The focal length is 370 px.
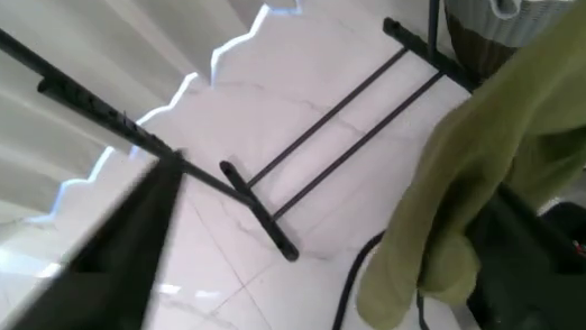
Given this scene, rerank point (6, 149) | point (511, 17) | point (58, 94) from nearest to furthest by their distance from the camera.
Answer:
point (58, 94) < point (511, 17) < point (6, 149)

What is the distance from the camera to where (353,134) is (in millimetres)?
1141

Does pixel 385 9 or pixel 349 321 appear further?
pixel 385 9

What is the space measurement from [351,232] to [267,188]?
0.301 m

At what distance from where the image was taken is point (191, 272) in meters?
1.139

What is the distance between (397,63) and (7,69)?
114.2cm

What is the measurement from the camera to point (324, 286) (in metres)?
1.010

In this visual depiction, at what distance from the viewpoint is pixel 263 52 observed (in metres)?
1.360

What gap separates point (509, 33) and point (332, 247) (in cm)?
69.4

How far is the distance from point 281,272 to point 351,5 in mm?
954

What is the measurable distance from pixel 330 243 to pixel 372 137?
0.342 metres

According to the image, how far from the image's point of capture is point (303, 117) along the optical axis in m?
1.218

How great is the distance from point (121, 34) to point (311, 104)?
2.093 feet

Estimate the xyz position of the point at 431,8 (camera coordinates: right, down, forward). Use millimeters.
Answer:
(358, -406, 957)

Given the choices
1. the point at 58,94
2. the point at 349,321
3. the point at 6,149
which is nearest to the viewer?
the point at 58,94

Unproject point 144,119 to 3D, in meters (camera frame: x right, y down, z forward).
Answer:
(-0.575, -0.176, 1.396)

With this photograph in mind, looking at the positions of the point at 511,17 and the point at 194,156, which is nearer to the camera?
the point at 511,17

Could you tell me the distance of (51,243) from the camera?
133.6 centimetres

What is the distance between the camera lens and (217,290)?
1096 mm

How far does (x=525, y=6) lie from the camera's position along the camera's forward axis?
2.549 ft

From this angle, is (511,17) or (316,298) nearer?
(511,17)

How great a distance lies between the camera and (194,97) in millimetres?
1384

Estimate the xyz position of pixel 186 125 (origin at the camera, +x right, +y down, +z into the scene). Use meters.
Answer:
(-0.395, -0.148, 1.352)
